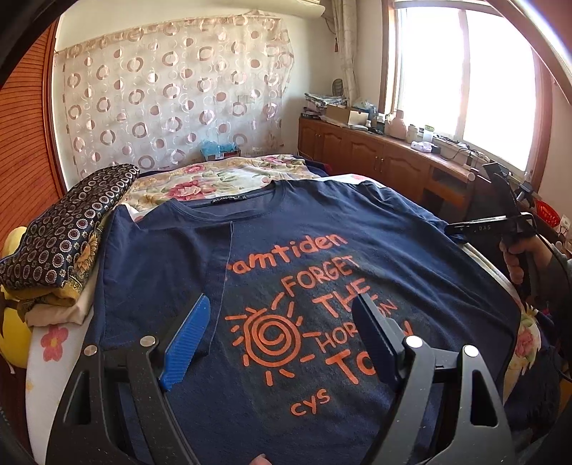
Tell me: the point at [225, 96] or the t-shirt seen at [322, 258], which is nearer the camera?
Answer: the t-shirt seen at [322, 258]
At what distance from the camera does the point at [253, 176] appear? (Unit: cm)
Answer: 117.0 centimetres
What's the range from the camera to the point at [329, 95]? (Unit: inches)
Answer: 76.3 inches
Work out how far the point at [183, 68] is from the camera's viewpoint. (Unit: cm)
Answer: 130.7 centimetres
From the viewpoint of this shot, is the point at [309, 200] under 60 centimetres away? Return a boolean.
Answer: true
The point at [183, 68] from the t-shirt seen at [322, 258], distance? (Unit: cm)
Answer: 200.7 centimetres
